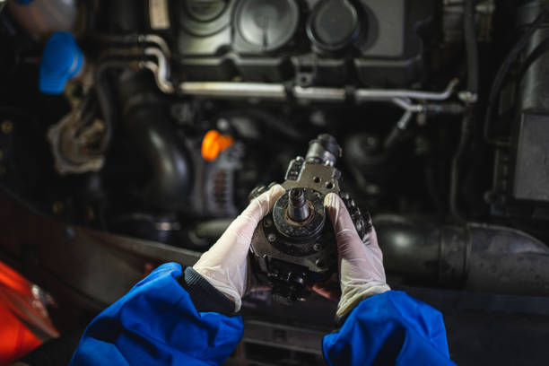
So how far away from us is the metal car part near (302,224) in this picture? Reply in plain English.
From the viewpoint of this photo, the metal car part near (302,224) is 49.2 centimeters away.
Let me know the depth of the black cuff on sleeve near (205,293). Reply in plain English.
The depth of the black cuff on sleeve near (205,293) is 50.0 centimeters.
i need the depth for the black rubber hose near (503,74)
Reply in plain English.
From where the picture was taken, the black rubber hose near (503,74) is about 63.0 centimeters away.
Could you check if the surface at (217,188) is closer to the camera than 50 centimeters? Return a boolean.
false
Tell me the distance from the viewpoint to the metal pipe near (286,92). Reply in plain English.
Along the camera's viewing axis, the metal pipe near (286,92) is 75.1 centimeters out.
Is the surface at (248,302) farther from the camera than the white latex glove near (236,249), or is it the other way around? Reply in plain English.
Comparing how far the surface at (248,302) and the white latex glove near (236,249) are from the camera, the farther is the surface at (248,302).
